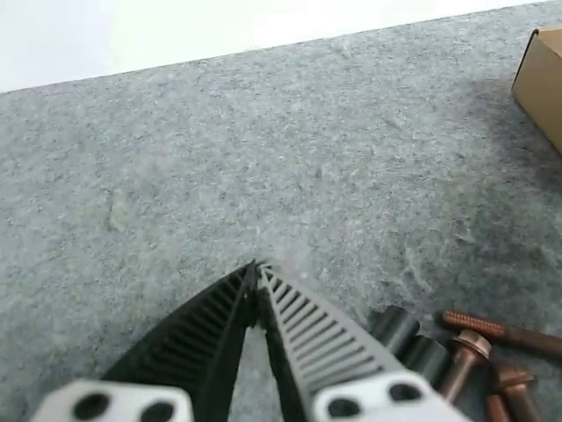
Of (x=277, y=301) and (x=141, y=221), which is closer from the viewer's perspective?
(x=277, y=301)

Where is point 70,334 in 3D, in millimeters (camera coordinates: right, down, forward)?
(-112, 66, 212)

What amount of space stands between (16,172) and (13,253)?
88mm

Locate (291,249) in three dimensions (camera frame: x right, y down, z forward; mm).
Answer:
(7, 23, 234)

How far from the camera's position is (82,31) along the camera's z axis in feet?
1.22

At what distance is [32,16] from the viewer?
14.00 inches

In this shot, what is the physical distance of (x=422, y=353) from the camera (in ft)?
0.58

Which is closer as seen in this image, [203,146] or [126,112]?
[203,146]

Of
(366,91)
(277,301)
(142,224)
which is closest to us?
(277,301)

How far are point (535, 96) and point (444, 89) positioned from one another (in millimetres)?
67

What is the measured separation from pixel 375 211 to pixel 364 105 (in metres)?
0.12

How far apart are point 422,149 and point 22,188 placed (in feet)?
0.97

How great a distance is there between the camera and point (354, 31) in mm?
409

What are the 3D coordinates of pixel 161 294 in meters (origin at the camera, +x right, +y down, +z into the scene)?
(-0.067, 0.047, 0.222)

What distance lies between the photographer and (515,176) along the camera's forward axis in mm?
254

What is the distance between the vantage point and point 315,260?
227mm

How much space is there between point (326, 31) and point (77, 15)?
0.23 meters

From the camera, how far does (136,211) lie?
26.8cm

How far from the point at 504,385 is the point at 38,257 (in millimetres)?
264

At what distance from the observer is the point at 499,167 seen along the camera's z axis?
0.26 m

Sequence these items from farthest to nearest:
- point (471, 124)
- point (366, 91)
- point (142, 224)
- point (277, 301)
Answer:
point (366, 91), point (471, 124), point (142, 224), point (277, 301)

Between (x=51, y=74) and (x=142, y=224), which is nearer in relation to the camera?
(x=142, y=224)

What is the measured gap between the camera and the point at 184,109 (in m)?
0.35
